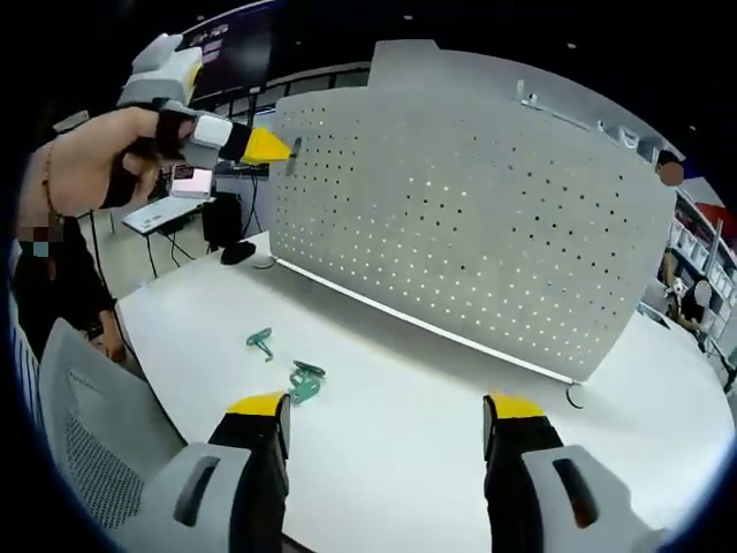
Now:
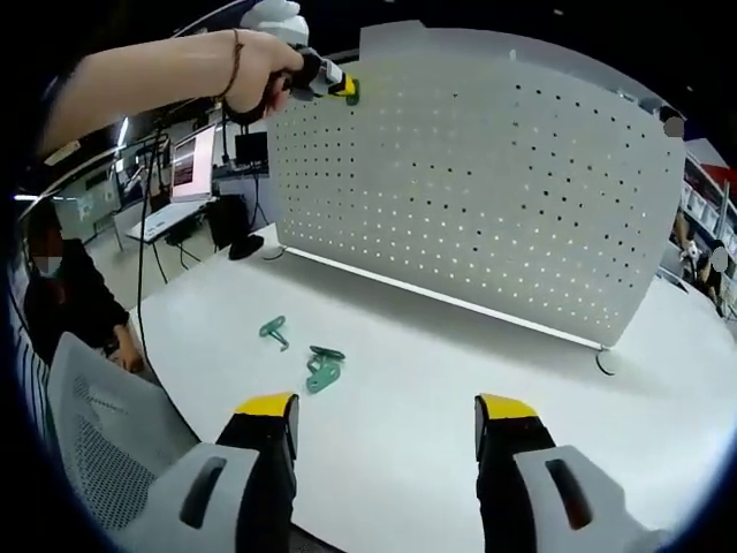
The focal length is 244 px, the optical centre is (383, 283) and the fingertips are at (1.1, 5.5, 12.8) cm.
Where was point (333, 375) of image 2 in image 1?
[313, 389]
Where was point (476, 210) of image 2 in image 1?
[461, 246]
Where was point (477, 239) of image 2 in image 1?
[460, 273]
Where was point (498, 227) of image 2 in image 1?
[481, 264]
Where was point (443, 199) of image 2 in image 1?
[432, 232]
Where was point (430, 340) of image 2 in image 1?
[409, 366]
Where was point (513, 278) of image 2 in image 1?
[491, 312]
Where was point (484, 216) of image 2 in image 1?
[469, 252]
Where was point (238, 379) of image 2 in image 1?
[223, 386]
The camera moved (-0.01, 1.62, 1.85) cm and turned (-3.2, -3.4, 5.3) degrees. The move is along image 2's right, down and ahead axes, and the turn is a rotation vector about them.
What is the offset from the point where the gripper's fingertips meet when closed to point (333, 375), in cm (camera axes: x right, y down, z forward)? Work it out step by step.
Same point in image 1: (313, 389)
Lens distortion: small
Corrected for the turn = (313, 389) rotated by (3.2, 3.4, -5.3) degrees = (339, 377)
Parallax in x = 339 - 333 = 6 px, too small to triangulate
Estimated depth: about 25.7 cm
Right of the camera: about -5.6 cm
Down from the camera: about 10.4 cm
Offset = (right, down, depth) - fingertips = (-5.6, 10.4, 25.7) - (1.1, 5.5, 12.8) = (-6.7, 4.9, 12.9) cm
Would closing now pinch that exact spot? no
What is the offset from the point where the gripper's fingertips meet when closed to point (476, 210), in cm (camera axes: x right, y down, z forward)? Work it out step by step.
Same point in image 1: (461, 246)
Lens distortion: too large to triangulate
Estimated depth: about 29.6 cm
Right of the camera: about 12.3 cm
Down from the camera: about -9.6 cm
Offset = (right, down, depth) - fingertips = (12.3, -9.6, 29.6) - (1.1, 5.5, 12.8) = (11.2, -15.1, 16.8) cm
Would closing now pinch that exact spot? no
